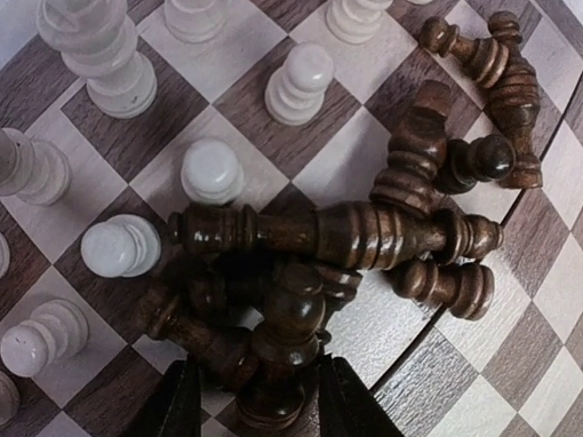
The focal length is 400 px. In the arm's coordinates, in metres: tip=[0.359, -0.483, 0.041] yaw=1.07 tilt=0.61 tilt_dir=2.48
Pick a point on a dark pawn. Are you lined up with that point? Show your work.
Dark pawn: at (462, 288)
Going straight down, the gripper lands at: (259, 375)
Gap right in the image ≈ 0.053 m
Gap up in the image ≈ 0.019 m
Image right, in the arm's axes = (cos(yaw), sin(yaw)) = (cos(1.07), sin(1.07)) = (0.480, 0.877)
Image up, in the arm's axes = (-sin(yaw), cos(yaw)) = (-0.877, 0.480)
Move = gap right × image right + gap up × image up = 0.053 × (0.480, 0.877) + 0.019 × (-0.877, 0.480) = (0.009, 0.056) m
Goal = tip + move = (0.359, -0.483) + (0.009, 0.056) = (0.368, -0.427) m
Distance to move = √(0.009² + 0.056²) = 0.057 m
Lined up (within 0.02 m)? 0.057 ≥ 0.02, so no
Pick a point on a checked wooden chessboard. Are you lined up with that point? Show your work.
Checked wooden chessboard: at (522, 378)
Going straight down, the gripper lands at: (259, 375)
Gap right in the image ≈ 0.093 m
Gap up in the image ≈ -0.020 m
Image right, in the arm's axes = (cos(yaw), sin(yaw)) = (cos(1.07), sin(1.07)) = (0.480, 0.877)
Image up, in the arm's axes = (-sin(yaw), cos(yaw)) = (-0.877, 0.480)
Move = gap right × image right + gap up × image up = 0.093 × (0.480, 0.877) + (-0.020) × (-0.877, 0.480) = (0.062, 0.072) m
Goal = tip + move = (0.359, -0.483) + (0.062, 0.072) = (0.421, -0.411) m
Distance to move = √(0.062² + 0.072²) = 0.095 m
Lined up (within 0.02 m)? 0.095 ≥ 0.02, so no
